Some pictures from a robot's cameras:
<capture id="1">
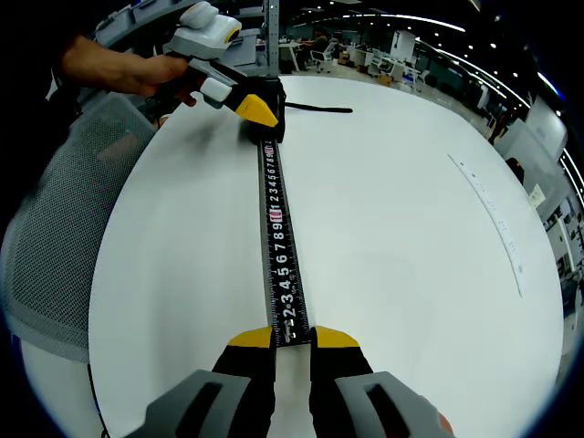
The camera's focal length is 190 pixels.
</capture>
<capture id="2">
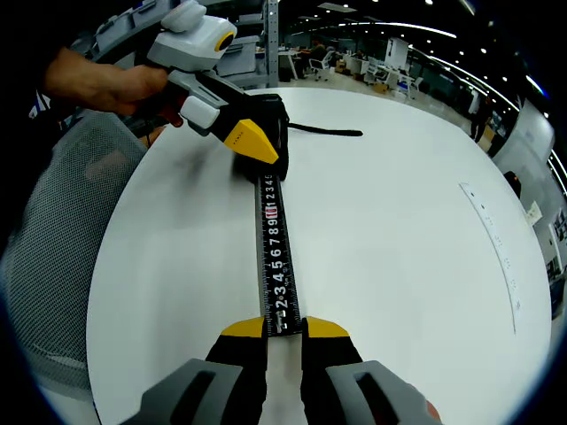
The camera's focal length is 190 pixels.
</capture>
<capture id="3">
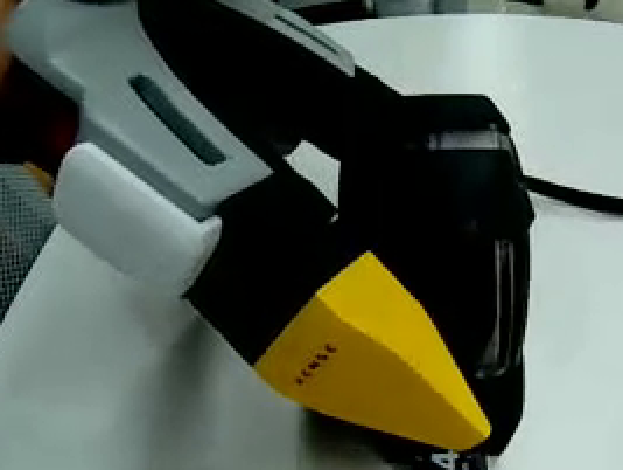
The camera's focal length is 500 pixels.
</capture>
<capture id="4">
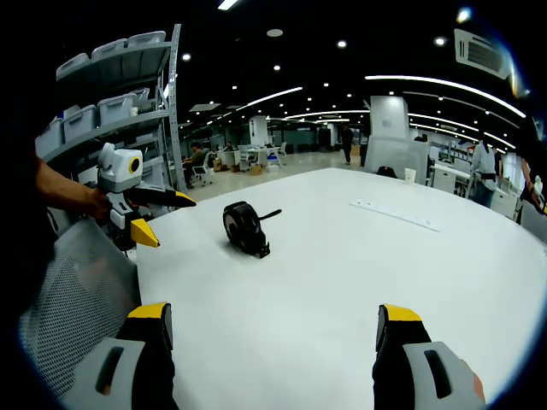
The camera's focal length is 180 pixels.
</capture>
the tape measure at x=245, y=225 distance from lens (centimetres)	31
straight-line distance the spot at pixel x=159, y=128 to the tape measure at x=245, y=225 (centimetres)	137
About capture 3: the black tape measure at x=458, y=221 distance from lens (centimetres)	10
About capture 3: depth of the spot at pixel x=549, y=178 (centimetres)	23
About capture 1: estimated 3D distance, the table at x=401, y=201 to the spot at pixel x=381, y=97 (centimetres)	42
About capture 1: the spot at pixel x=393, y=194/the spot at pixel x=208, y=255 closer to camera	spot at pixel x=208, y=255
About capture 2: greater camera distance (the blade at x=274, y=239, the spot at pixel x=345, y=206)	spot at pixel x=345, y=206
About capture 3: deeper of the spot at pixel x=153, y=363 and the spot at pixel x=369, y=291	spot at pixel x=153, y=363
